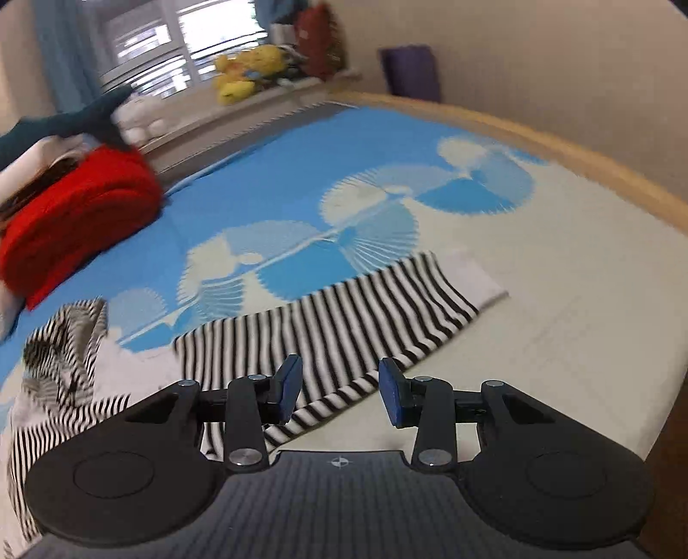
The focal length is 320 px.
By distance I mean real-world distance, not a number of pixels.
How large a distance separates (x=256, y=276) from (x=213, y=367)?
0.554ft

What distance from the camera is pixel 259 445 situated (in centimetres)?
6.1

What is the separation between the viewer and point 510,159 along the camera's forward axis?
23.48 inches

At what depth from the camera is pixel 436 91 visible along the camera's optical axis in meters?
1.13

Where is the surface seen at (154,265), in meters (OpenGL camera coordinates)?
(-0.393, 0.049, -0.592)

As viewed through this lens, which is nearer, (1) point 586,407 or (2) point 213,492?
(2) point 213,492

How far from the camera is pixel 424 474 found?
52mm

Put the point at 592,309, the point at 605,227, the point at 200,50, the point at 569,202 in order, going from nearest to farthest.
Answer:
the point at 592,309, the point at 605,227, the point at 569,202, the point at 200,50

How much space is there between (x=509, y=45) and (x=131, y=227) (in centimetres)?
130.2

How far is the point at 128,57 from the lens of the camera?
4.239 feet

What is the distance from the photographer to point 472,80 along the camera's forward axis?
3.151ft

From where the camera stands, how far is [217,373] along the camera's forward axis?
35.3 cm

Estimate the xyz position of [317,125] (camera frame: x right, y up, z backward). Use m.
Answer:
(-0.086, 0.566, -1.013)

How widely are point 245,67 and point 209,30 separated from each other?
871 mm

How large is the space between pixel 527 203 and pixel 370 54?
1.11m

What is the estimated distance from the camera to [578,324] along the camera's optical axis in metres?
0.30

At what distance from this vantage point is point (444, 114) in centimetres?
78.8

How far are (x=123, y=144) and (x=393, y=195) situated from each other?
2.778 feet

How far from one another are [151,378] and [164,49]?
6.941 ft

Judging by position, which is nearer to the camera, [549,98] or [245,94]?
[549,98]

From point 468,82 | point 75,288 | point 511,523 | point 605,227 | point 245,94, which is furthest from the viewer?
point 245,94

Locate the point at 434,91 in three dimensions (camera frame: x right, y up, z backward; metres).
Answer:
(0.391, 0.832, -1.131)
